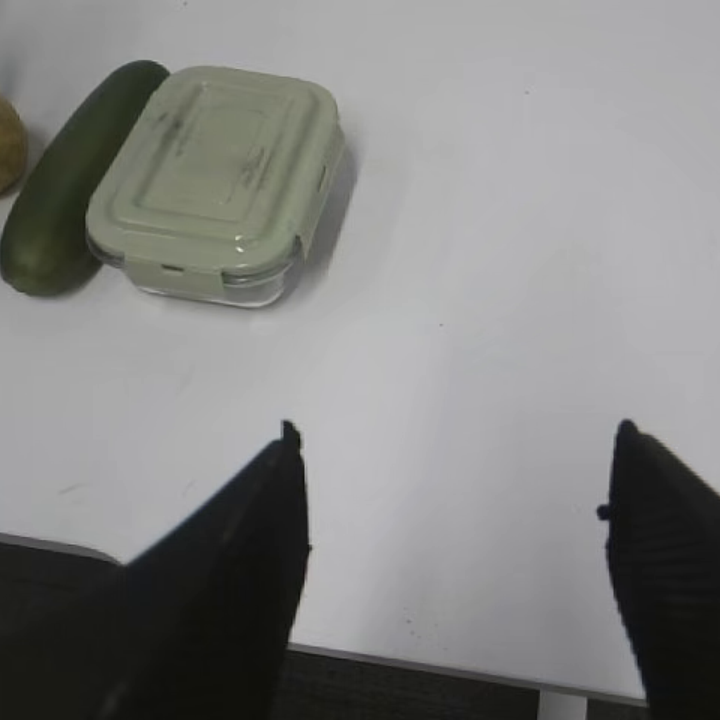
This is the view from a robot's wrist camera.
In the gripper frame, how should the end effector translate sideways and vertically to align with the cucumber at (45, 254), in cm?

20 centimetres left, 4 centimetres down

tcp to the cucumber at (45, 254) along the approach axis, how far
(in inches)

10 inches

